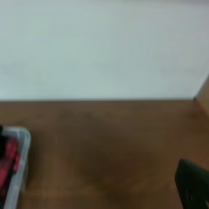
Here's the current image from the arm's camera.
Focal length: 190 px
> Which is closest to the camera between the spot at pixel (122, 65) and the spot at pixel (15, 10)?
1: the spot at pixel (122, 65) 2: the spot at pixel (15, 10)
2: the spot at pixel (15, 10)
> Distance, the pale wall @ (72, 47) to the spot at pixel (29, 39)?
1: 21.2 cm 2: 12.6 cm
2: 12.6 cm
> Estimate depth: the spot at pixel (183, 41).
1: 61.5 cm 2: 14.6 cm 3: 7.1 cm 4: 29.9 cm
1: 61.5 cm
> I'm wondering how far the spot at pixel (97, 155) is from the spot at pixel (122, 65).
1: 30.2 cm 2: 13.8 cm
1: 30.2 cm
